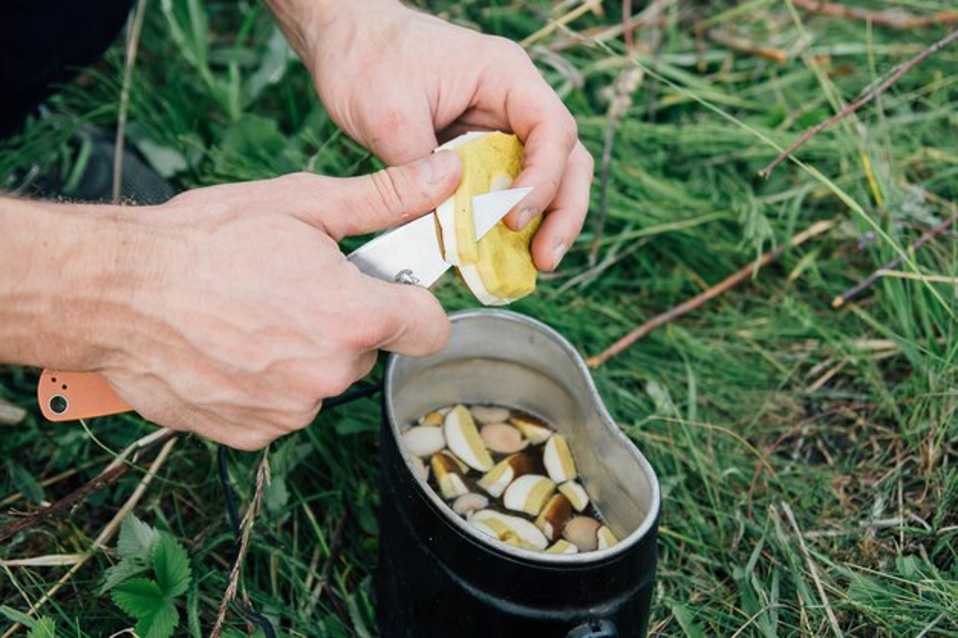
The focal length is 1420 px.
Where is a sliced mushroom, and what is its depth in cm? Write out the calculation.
Pixel: (514, 527)
Edges: (478, 511), (548, 543)
Size in pixels = √((548 - 478)² + (543 - 511)²) = 77 px
Real size ≈ 3.3 cm
Depth = focal length × real size / size in pixels = 1420 × 3.3 / 77 = 60.9 cm
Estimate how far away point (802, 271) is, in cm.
80.4
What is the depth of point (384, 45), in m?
0.624
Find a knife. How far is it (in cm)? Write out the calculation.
Pixel: (372, 260)
Edges: (42, 407), (528, 192)
Size in pixels = √((528 - 42)² + (407 - 192)²) = 531 px
Real size ≈ 20.6 cm
Depth = focal length × real size / size in pixels = 1420 × 20.6 / 531 = 55.1 cm
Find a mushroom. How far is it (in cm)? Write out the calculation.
Pixel: (465, 439)
Edges: (450, 412), (484, 470)
Size in pixels = √((484 - 450)² + (470 - 412)²) = 67 px
Real size ≈ 3.0 cm
Depth = focal length × real size / size in pixels = 1420 × 3.0 / 67 = 63.6 cm
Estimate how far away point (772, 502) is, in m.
0.667
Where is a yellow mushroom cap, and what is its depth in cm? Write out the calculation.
Pixel: (501, 244)
Edges: (478, 132), (496, 305)
Size in pixels = √((496 - 478)² + (305 - 132)²) = 174 px
Real size ≈ 6.9 cm
Depth = focal length × real size / size in pixels = 1420 × 6.9 / 174 = 56.3 cm
